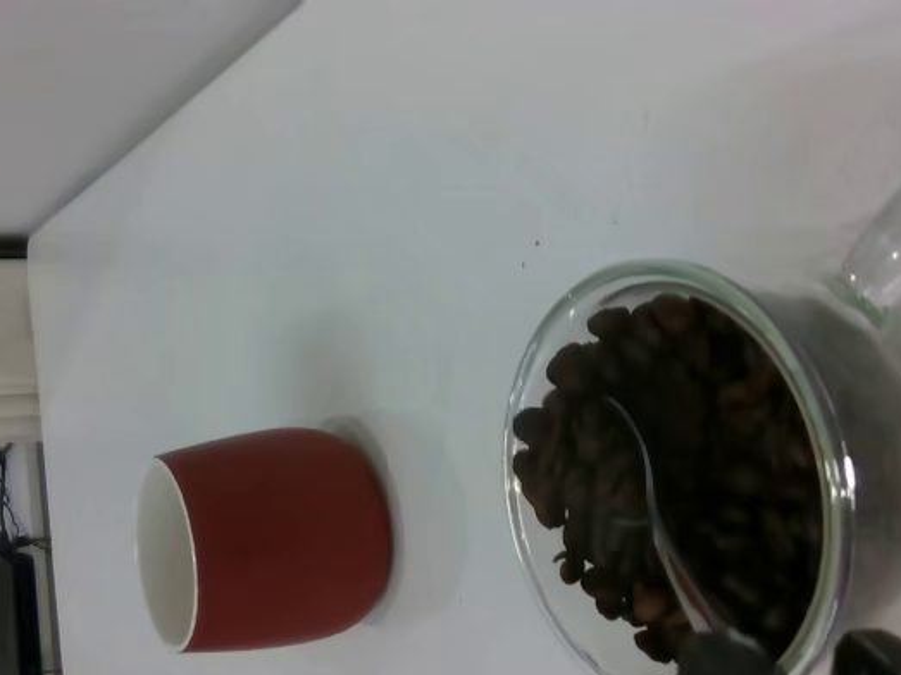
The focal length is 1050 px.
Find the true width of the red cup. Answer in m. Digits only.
0.110
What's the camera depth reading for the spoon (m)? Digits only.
0.202
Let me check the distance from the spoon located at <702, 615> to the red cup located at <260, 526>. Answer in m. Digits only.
0.227
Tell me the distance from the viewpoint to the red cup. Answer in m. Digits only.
0.402
